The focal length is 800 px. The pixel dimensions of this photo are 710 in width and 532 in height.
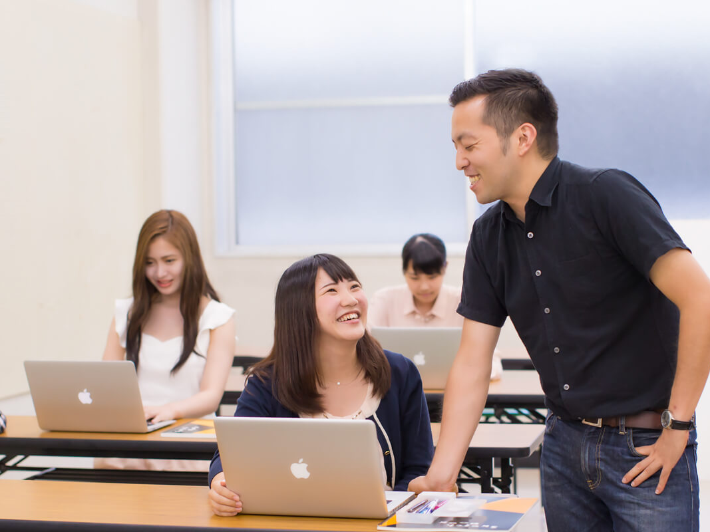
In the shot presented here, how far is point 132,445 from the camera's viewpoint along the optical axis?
7.62 ft

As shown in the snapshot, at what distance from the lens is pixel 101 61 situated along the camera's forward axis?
4.38 meters

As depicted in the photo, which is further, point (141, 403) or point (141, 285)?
point (141, 285)

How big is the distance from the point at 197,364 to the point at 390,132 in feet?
8.90

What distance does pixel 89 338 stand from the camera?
13.8 ft

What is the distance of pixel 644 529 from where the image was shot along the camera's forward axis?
56.0 inches

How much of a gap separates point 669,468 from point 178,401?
1.80 metres

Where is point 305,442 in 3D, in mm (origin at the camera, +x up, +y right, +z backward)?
(-327, -92, -1473)

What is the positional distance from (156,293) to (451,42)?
2901 mm

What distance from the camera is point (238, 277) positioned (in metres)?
5.19

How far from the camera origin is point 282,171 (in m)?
5.30

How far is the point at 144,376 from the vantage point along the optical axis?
2.82m

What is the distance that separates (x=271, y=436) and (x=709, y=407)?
11.3ft

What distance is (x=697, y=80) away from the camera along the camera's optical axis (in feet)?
15.5

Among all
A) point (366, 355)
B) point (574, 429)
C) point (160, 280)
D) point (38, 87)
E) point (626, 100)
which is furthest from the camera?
point (626, 100)

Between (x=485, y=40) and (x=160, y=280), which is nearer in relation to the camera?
(x=160, y=280)

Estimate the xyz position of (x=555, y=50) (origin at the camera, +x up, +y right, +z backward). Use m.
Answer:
(1.33, 1.24, -4.89)

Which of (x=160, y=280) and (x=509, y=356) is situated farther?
(x=509, y=356)

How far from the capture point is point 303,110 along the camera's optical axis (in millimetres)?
5240

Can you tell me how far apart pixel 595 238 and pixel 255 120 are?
4.13 meters

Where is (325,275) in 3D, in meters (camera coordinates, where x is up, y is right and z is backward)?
(-0.02, -0.08, -2.00)

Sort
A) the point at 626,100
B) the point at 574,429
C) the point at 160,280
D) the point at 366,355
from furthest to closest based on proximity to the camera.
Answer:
the point at 626,100 → the point at 160,280 → the point at 366,355 → the point at 574,429

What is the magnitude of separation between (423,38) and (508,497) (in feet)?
12.8
